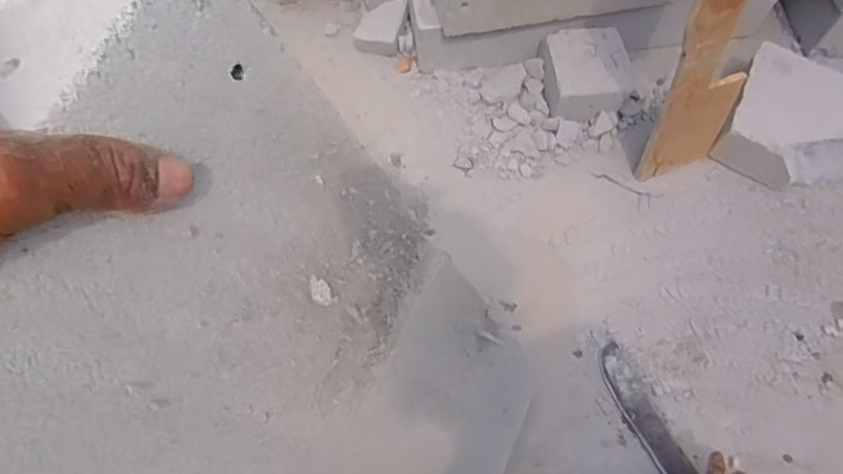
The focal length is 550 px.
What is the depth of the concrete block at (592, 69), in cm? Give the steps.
Edges: (585, 28), (585, 122)
Real size ≈ 15.1 cm
Size in pixels = 122 - 28 = 94 px
Distance = focal length * real size / size in pixels = 550 * 15.1 / 94 = 88.4 cm
